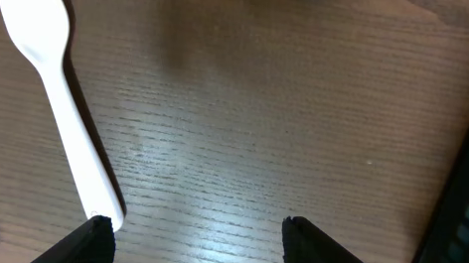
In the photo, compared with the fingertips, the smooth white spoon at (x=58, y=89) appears higher.
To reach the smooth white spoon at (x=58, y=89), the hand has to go left.
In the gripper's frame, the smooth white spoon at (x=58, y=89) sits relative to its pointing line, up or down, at 1 centimetre up.
